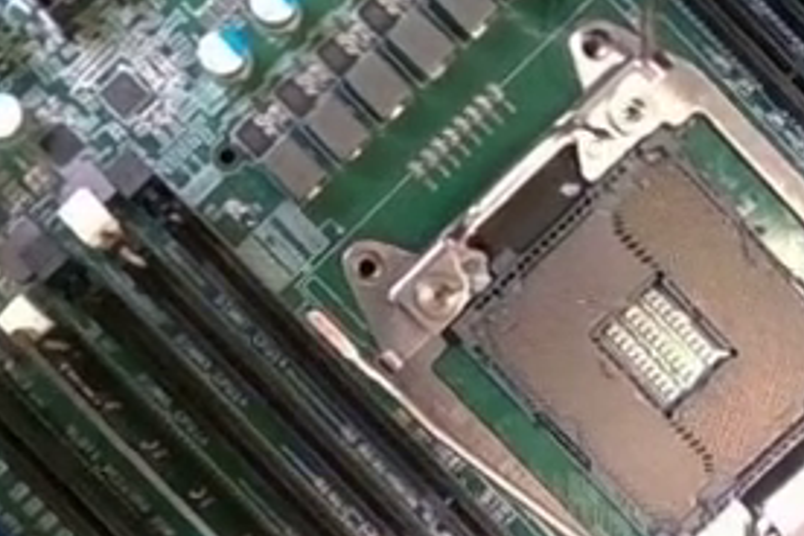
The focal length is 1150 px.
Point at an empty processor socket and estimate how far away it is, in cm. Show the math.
Location: (674, 330)
Edge pixels: (552, 225), (774, 464)
Span in the image = sqrt((774 - 552)^2 + (464 - 225)^2) = 326 px
True span: about 5.9 cm
Depth = focal length * true span / span in the image = 1150 * 5.9 / 326 = 20.8 cm
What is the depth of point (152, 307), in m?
0.212
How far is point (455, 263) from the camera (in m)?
0.203
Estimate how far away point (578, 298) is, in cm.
20.6
